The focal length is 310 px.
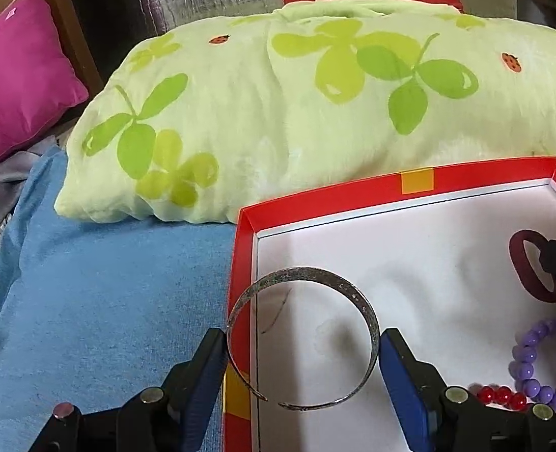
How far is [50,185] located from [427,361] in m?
0.483

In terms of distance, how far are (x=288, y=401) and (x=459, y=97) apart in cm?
22.7

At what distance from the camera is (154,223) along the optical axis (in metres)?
0.298

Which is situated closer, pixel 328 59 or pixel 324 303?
pixel 324 303

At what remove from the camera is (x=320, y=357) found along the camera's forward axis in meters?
0.155

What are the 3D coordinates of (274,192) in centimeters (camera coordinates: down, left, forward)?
(-2.4, 0.2, 21.9)

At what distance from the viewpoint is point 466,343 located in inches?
5.31

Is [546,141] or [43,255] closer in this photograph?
[546,141]

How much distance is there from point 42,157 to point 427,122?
51.8 cm

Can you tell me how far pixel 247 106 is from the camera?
21.1cm

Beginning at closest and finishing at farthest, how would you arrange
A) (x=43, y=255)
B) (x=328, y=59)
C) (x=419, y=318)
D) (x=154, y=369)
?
(x=419, y=318), (x=154, y=369), (x=328, y=59), (x=43, y=255)

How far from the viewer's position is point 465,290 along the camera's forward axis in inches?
6.15

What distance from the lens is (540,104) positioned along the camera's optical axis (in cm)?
16.8

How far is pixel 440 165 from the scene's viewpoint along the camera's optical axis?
211mm

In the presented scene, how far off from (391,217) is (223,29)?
0.253 metres

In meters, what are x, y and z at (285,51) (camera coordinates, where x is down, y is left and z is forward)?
(-0.136, -0.003, 0.216)

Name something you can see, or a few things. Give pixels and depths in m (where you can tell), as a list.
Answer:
- red box [326,197]: 0.214 m
- green pillow [351,108]: 0.204 m
- silver bangle [300,337]

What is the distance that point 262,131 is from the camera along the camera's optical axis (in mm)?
211
